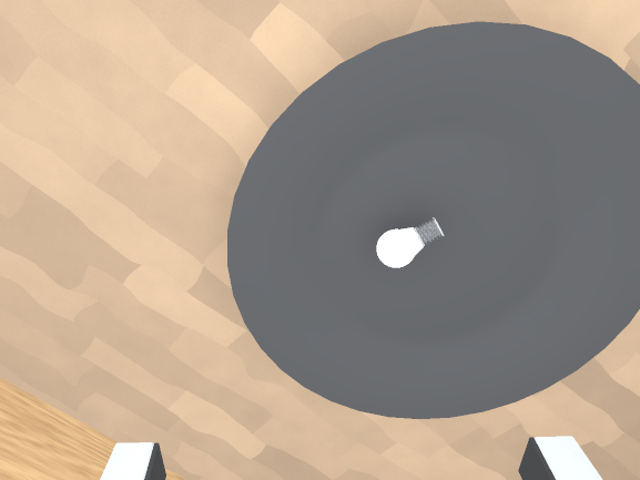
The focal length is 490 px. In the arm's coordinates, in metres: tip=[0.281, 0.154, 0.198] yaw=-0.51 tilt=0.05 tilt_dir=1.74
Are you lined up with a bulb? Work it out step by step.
Bulb: pixel (405, 243)
Where the gripper would land: (320, 186)
Error right in the picture ≈ 0.044 m
Error up in the picture ≈ -0.027 m
Picture right, in the arm's axes = (cos(yaw), sin(yaw)) = (cos(-0.51), sin(-0.51)) = (0.873, -0.488)
Picture up, in the arm's axes = (-sin(yaw), cos(yaw)) = (0.488, 0.873)
Move = error right × picture right + error up × picture up = 0.044 × (0.873, -0.488) + (-0.027) × (0.488, 0.873) = (0.025, -0.045) m
Target = tip + move = (0.281, 0.154) + (0.025, -0.045) = (0.306, 0.109) m
Length of the move = √(0.025² + (-0.045)²) = 0.051 m
Lined up (within 0.02 m)? 0.051 ≥ 0.02, so no
